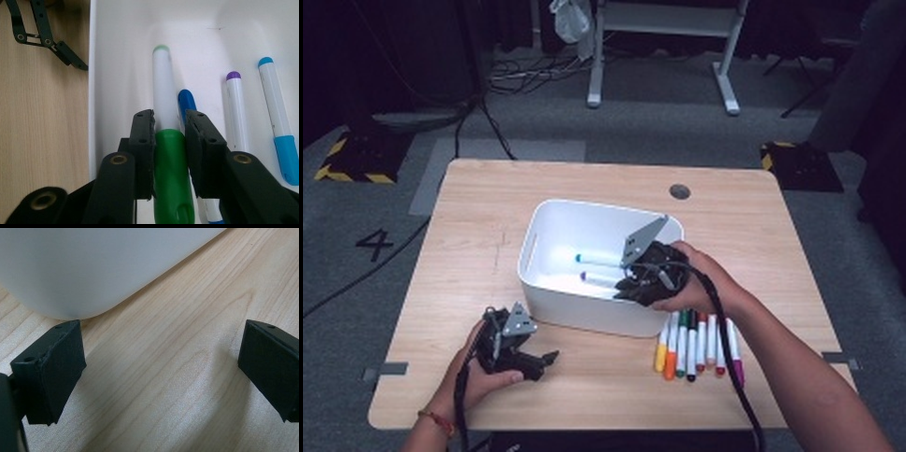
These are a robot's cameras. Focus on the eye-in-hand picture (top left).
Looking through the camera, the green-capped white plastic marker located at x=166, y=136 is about 9.5 cm away.
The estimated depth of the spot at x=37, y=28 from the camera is 19.2 cm.
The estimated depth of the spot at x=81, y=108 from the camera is 22.8 cm.
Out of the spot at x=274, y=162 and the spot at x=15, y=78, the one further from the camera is the spot at x=15, y=78.
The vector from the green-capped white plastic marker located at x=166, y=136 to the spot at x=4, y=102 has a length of 21.8 cm.
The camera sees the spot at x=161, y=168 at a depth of 8.7 cm.
